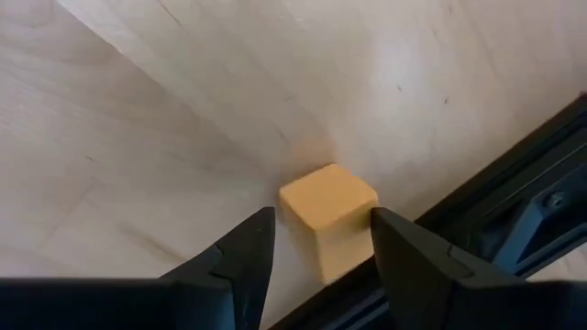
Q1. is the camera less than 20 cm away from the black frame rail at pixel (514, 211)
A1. yes

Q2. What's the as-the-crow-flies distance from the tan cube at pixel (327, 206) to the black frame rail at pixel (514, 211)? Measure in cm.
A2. They're about 8.9 cm apart.

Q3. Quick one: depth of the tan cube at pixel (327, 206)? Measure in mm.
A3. Somewhere near 108 mm.

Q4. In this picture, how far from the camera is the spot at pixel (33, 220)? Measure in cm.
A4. About 12.1 cm.

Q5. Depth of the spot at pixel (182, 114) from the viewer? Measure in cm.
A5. Approximately 10.8 cm.

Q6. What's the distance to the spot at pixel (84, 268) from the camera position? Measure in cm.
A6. 13.8 cm, roughly.

